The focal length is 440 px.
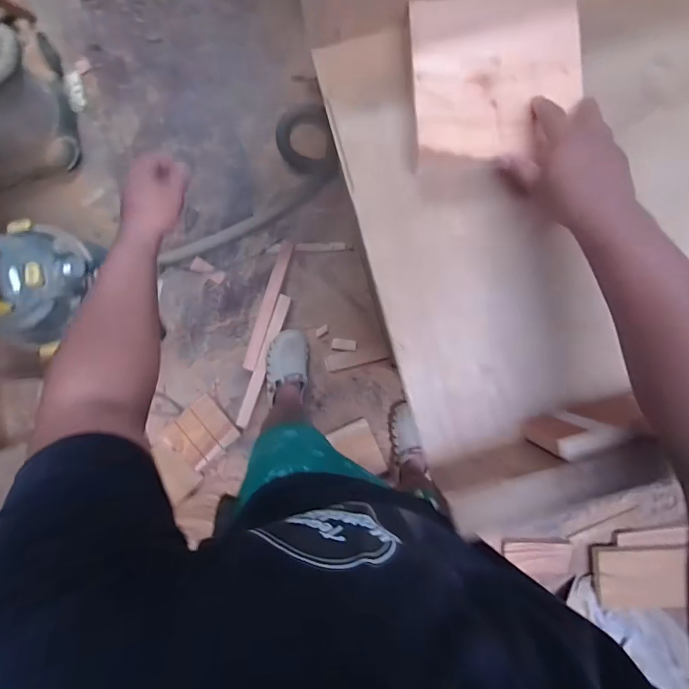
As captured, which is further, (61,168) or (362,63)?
(61,168)

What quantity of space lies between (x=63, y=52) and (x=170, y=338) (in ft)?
3.12

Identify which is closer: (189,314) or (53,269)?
(53,269)

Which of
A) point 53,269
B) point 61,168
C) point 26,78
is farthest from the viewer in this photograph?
point 61,168

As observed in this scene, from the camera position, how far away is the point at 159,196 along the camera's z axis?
0.51 meters

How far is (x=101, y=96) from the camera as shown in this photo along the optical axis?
1.40 meters

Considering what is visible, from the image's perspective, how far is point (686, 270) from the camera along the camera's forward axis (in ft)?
1.09

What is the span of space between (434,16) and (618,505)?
1.46 metres

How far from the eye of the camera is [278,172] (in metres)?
1.41

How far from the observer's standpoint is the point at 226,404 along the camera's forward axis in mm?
1402

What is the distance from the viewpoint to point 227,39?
1.32 metres

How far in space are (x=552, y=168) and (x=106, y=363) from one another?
44.0cm

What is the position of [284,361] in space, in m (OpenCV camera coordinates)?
(-0.181, 0.051, 1.320)

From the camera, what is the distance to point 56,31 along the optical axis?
140.1cm

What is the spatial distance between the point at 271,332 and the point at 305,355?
12.9 centimetres

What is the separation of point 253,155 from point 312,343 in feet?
2.05

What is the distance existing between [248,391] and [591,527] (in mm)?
1169

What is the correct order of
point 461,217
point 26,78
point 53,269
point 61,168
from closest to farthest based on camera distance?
point 461,217 → point 53,269 → point 26,78 → point 61,168

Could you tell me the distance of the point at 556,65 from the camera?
0.45 meters

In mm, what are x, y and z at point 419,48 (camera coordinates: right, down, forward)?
(84, -332, 488)

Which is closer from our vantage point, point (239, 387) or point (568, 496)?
point (568, 496)

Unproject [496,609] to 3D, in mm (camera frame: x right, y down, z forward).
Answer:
(94, 163, 268)

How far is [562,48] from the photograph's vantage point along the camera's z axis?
451 millimetres
